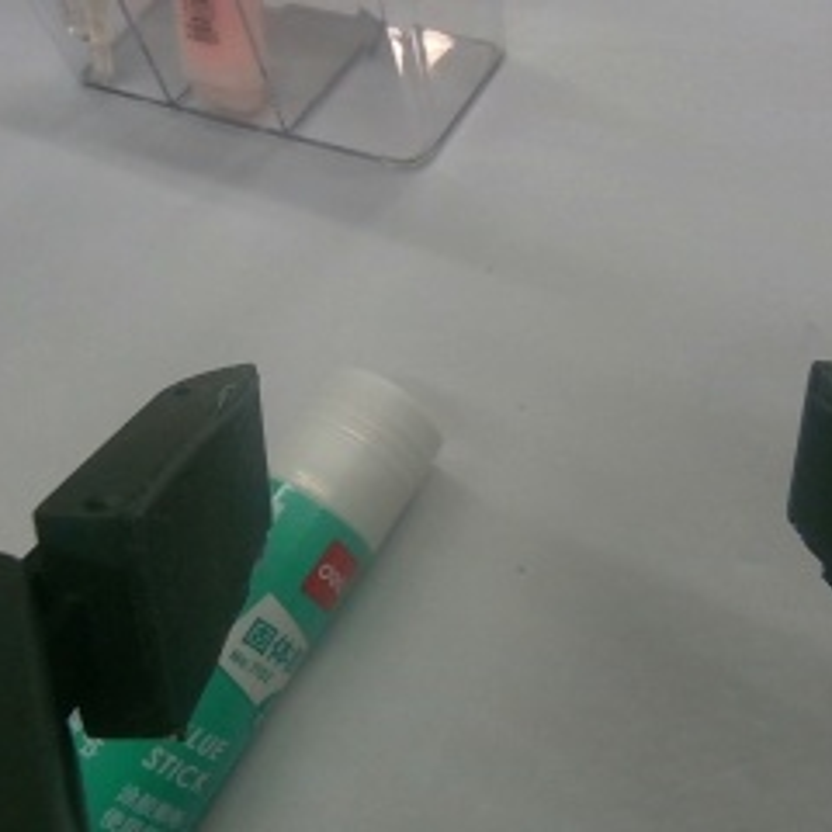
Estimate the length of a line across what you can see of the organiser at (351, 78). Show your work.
True size ~ 12.2 cm
Opposite edges: (88, 83), (483, 83)
Size in the image = 483 - 88 = 395 px
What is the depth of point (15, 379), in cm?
17.7
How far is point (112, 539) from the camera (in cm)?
6.6
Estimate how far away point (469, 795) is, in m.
0.12
